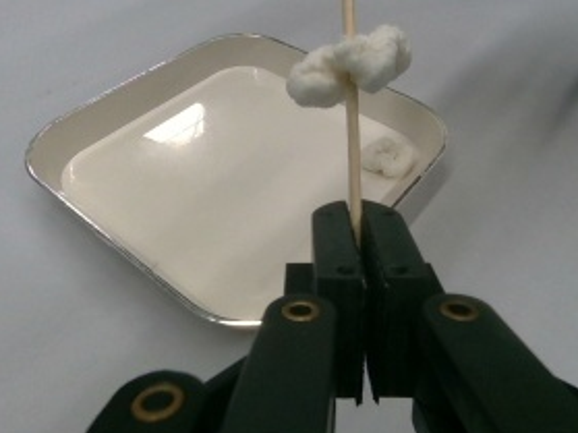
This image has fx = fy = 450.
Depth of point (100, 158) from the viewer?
22.0 cm
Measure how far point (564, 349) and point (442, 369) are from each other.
12.7 cm
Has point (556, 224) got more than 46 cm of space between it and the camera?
No
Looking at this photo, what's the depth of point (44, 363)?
15.5 cm
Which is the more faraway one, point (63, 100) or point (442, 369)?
Point (63, 100)
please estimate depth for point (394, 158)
20.9 cm
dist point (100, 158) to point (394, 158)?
14.1 cm
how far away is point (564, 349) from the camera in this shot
15.8 cm
